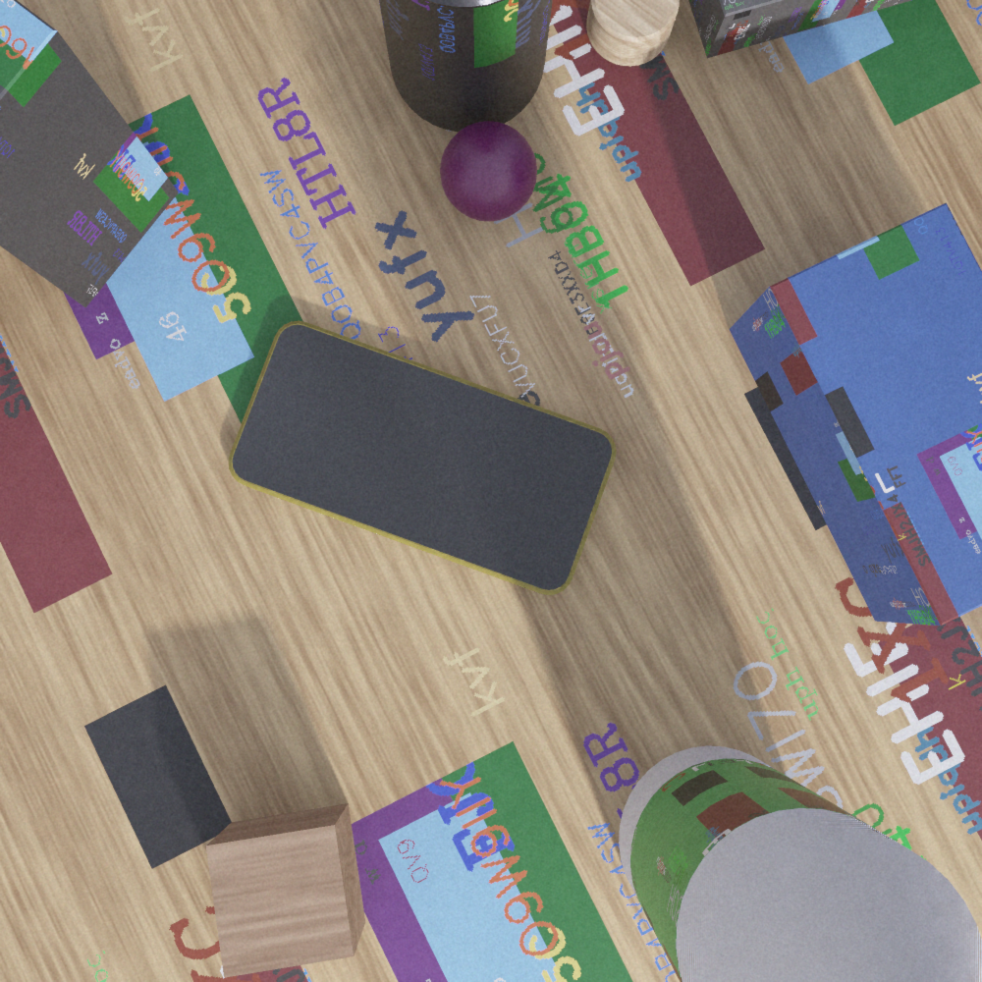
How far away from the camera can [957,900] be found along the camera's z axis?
0.323 meters

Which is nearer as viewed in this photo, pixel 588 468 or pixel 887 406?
pixel 887 406

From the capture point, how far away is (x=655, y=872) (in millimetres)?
412

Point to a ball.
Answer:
(488,171)

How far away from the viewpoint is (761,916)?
0.312 m

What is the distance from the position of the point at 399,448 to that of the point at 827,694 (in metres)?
0.204

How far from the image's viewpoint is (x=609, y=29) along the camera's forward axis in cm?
51.2

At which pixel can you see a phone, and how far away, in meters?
[422, 458], 0.515 meters

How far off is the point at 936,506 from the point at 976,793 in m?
0.142

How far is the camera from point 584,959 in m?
0.507

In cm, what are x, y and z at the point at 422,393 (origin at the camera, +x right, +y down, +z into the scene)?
(-2.8, -4.0, 51.7)

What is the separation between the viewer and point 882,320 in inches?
17.81

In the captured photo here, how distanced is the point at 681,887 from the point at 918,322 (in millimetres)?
220

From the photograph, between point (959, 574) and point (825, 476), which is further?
point (825, 476)

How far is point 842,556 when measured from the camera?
52.1 cm

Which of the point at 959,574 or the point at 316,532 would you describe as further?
the point at 316,532

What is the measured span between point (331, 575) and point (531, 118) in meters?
0.212

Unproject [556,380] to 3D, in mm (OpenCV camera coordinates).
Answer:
(27, -46, 526)

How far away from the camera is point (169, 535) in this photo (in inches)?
20.46
